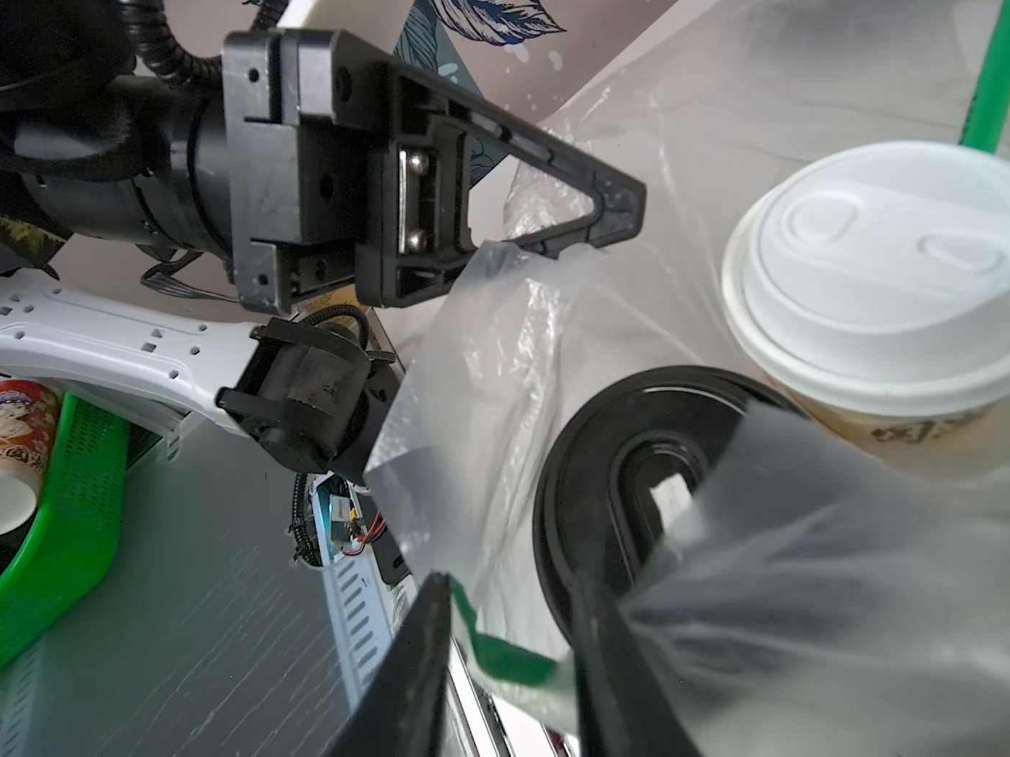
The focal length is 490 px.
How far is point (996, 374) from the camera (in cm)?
11.4
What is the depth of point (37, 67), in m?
0.134
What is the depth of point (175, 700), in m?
0.393
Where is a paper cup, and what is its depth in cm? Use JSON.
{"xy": [4, 411], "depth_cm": 48.8}
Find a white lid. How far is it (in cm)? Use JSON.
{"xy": [906, 270], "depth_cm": 12.4}
